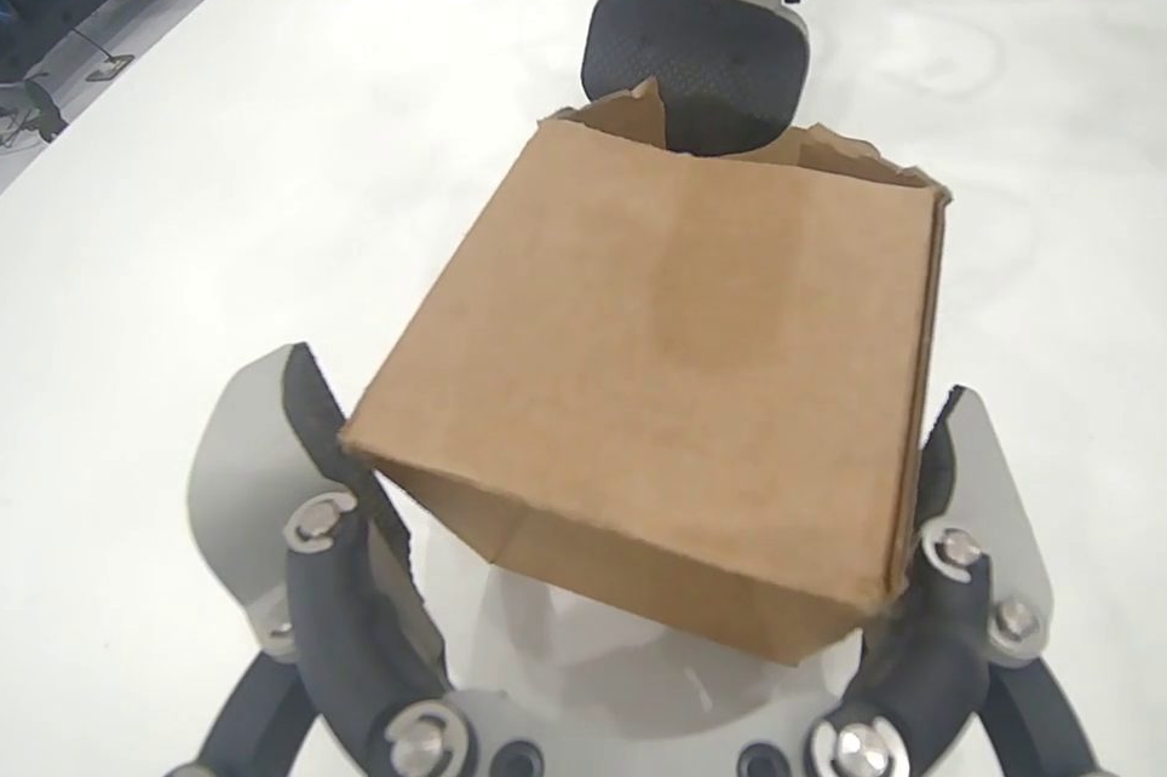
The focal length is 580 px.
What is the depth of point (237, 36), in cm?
31.8
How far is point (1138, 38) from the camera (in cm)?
26.3
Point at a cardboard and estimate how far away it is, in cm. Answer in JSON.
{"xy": [657, 386], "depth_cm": 8.9}
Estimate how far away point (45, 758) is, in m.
0.132
